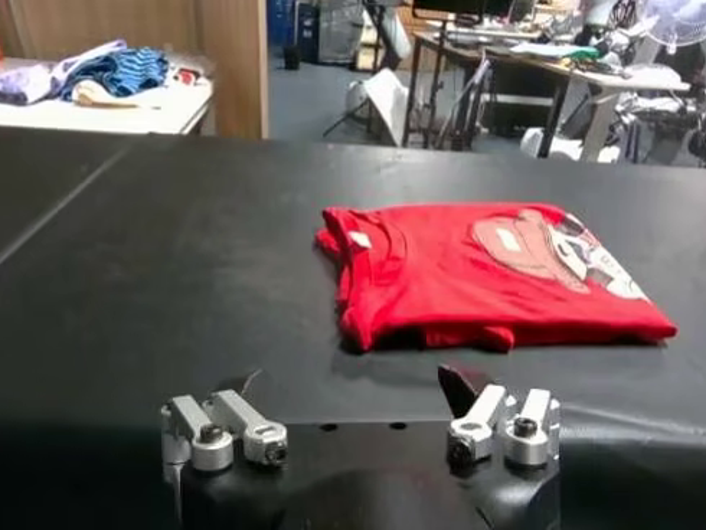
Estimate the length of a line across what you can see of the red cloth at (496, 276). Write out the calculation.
Physical size ~ 27.0 cm
Edge pixels: (340, 281), (626, 273)
Size in pixels = sqrt((626 - 340)**2 + (281 - 273)**2) = 286 px
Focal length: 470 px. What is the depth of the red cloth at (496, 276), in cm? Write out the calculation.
Depth = focal length * physical size / size in pixels = 470 * 27.0 / 286 = 44.4 cm
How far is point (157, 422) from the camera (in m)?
0.285
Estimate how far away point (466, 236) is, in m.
0.449
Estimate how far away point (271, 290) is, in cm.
41.5
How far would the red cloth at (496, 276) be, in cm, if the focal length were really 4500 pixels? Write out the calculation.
Depth = focal length * physical size / size in pixels = 4500 * 27.0 / 286 = 424.8 cm
